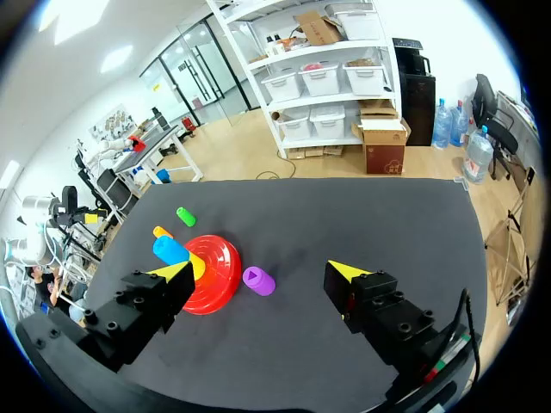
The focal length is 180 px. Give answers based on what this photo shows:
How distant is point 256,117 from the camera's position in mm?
3079

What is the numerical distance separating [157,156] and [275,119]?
324.7cm

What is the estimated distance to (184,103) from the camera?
4.179 m

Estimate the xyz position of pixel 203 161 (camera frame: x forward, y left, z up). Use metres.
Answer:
(2.623, 0.943, 0.610)

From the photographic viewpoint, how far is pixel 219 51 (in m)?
2.998

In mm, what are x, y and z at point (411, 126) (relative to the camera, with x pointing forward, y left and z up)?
(1130, -1296, 672)

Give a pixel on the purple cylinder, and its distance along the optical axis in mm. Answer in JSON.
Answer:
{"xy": [259, 282], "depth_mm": 238}

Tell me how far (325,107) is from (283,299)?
171.3 cm

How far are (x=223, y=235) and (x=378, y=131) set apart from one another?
120.7 cm

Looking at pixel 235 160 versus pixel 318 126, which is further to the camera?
pixel 235 160

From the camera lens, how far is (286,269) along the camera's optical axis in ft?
0.947

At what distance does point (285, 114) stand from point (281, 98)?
10.61 inches

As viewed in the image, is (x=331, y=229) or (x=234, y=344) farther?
(x=331, y=229)

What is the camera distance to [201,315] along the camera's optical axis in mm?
273

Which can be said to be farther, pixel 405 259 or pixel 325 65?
pixel 325 65

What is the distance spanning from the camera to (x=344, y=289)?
7.9cm

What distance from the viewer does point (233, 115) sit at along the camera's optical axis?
3751mm

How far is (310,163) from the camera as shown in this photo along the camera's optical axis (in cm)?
164.8
